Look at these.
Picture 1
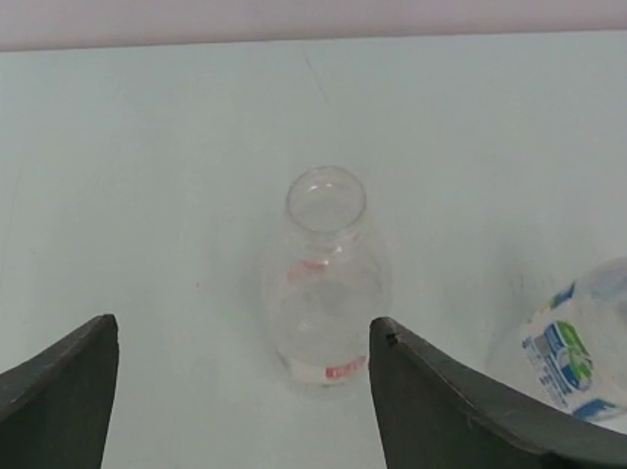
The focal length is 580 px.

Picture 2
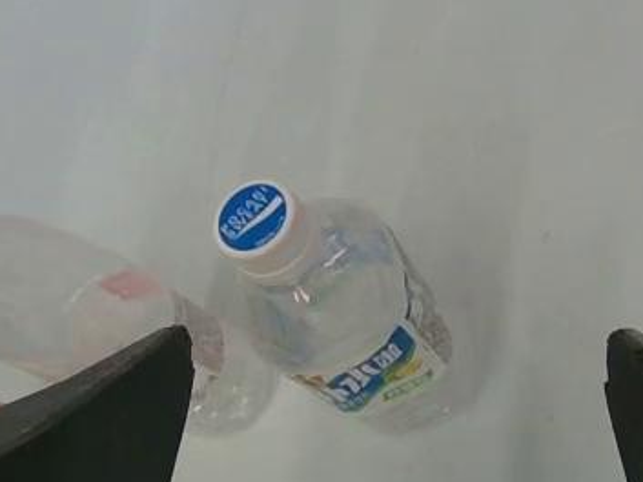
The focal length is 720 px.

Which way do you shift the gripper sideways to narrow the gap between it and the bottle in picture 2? left
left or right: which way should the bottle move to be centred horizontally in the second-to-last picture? left
